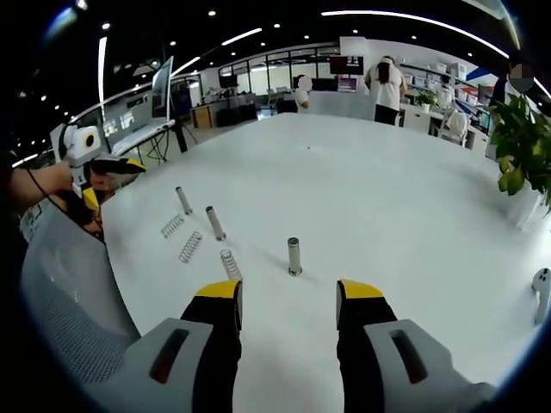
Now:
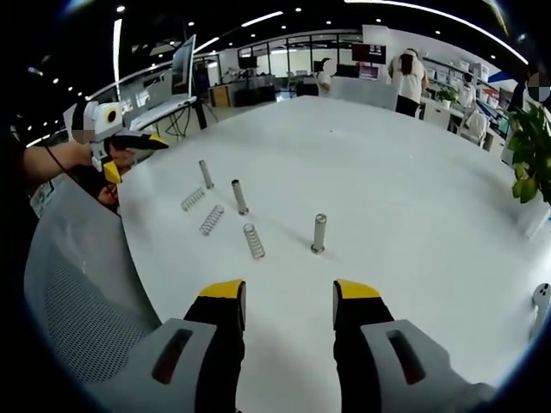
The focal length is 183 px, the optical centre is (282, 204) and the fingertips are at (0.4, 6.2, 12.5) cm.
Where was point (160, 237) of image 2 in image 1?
[143, 264]
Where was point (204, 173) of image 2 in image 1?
[182, 199]
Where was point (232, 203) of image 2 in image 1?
[209, 229]
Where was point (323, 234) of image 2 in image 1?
[298, 257]
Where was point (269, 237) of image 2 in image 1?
[246, 262]
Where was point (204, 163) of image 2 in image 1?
[181, 190]
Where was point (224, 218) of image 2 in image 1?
[202, 244]
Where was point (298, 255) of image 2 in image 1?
[276, 278]
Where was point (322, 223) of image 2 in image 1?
[295, 246]
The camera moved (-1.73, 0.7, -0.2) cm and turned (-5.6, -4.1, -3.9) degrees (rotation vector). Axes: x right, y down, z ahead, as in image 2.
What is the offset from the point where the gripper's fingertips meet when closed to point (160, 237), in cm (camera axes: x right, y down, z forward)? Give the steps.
Same point in image 1: (143, 264)
Lens distortion: too large to triangulate
Depth ≈ 24.9 cm
Right of the camera ≈ -20.1 cm
Down from the camera ≈ 5.5 cm
From the fingertips = (right, down, depth) − fingertips = (-20.1, 5.5, 24.9) − (0.4, 6.2, 12.5) = (-20.5, -0.7, 12.4) cm
Between the fingers? no
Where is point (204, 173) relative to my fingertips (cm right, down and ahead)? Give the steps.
Same point in image 1: (182, 199)
Lens distortion: too large to triangulate
Depth ≈ 31.3 cm
Right of the camera ≈ -14.5 cm
Down from the camera ≈ -5.7 cm
From the fingertips = (right, down, depth) − fingertips = (-14.5, -5.7, 31.3) − (0.4, 6.2, 12.5) = (-14.9, -11.9, 18.8) cm
Between the fingers? no
